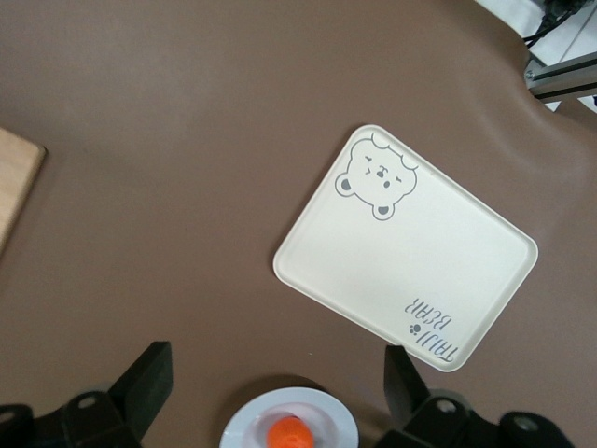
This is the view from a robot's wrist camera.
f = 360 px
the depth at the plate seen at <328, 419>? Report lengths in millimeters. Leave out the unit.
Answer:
582
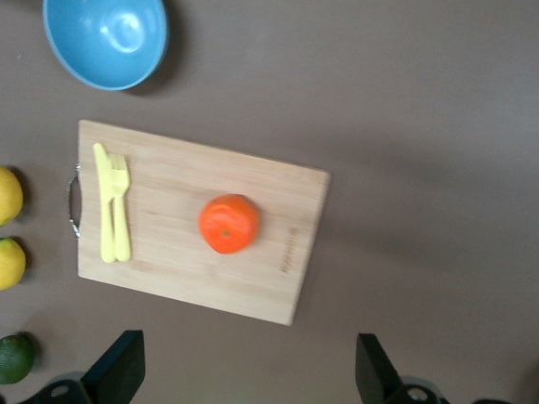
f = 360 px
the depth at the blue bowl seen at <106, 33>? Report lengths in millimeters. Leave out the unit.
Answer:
420
